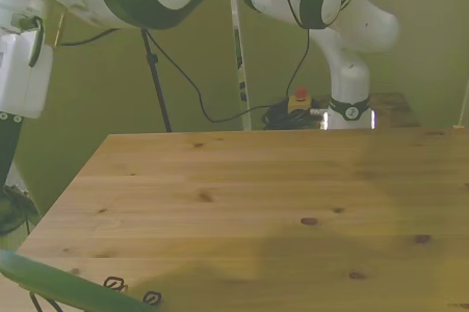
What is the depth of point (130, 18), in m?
0.44
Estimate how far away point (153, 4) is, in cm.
43.0
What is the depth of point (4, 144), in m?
0.40
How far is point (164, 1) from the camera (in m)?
0.43
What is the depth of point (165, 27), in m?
0.46
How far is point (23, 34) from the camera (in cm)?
37.2
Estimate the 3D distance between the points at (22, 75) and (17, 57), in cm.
1.6
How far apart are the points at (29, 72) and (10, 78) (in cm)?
1.6
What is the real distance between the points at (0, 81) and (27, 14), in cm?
8.9
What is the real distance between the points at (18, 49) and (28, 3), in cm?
7.3
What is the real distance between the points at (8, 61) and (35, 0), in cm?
9.0
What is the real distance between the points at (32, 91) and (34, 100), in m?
0.009
